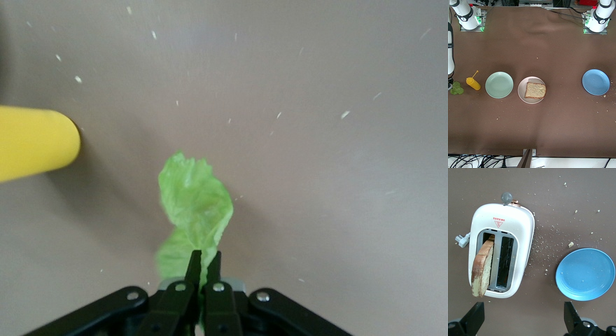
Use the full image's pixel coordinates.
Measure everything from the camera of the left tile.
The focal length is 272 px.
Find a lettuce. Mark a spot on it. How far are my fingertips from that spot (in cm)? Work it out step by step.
Where the fingertips would meet: pixel (207, 268), depth ≈ 16.4 cm
Lettuce: pixel (194, 210), depth ≈ 18.6 cm
Forward = object depth − fingertip depth = 18.6 − 16.4 = 2.2 cm
Right of the fingertips ≈ -1.1 cm
Down from the fingertips ≈ -3.2 cm
Straight-line distance = √(forward² + right² + down²) = √(2.2² + (-1.1)² + (-3.2)²) = 4.0 cm
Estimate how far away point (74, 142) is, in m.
0.22
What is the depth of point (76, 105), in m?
0.22
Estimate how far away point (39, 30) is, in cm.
21.2
